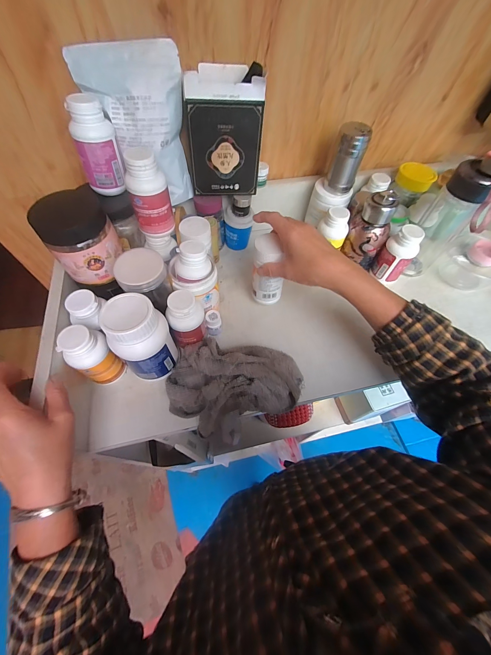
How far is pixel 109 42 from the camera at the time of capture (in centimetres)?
31.1

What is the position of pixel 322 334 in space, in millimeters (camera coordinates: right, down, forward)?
(137, 13, 461)

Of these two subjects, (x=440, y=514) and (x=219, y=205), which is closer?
(x=440, y=514)

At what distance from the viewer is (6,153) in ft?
1.274

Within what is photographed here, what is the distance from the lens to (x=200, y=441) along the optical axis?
598 millimetres

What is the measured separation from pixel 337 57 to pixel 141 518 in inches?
63.94

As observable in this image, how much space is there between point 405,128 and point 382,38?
0.546ft

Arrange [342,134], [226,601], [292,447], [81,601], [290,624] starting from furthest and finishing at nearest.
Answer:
[292,447] > [342,134] > [81,601] > [226,601] > [290,624]

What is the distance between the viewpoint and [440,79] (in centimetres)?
43.5

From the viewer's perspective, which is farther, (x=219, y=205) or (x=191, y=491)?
(x=191, y=491)

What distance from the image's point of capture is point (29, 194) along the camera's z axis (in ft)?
1.462

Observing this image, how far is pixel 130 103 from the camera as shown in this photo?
34.3 cm

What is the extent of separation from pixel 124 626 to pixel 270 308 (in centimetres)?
45.1

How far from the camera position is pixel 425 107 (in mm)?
470

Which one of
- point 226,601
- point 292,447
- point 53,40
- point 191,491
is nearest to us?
point 226,601

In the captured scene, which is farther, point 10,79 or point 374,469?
point 10,79

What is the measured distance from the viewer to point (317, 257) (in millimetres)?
329

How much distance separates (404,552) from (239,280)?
0.439 meters

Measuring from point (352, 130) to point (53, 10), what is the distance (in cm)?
40.1

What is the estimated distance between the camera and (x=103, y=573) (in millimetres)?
279

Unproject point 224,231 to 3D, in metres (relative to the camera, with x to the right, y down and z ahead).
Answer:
(-0.042, -0.193, 0.525)

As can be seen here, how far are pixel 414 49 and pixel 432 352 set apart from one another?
1.514 feet

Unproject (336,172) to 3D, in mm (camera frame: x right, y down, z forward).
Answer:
(161, -273, 458)
